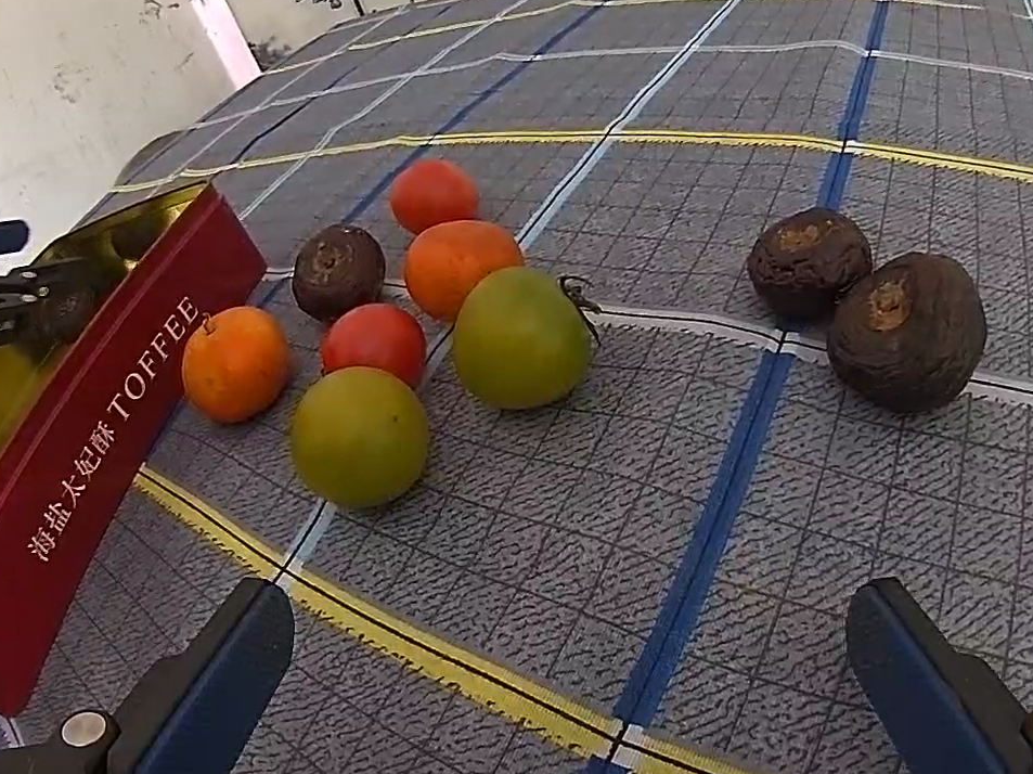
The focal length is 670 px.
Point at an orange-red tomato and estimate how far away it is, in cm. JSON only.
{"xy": [462, 266], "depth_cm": 19.4}
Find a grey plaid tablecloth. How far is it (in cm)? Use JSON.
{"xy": [792, 632], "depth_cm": 12.1}
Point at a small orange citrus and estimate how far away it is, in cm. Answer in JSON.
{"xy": [236, 363], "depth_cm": 19.8}
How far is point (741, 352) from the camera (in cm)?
17.3
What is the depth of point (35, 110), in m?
1.158
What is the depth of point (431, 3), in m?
0.623
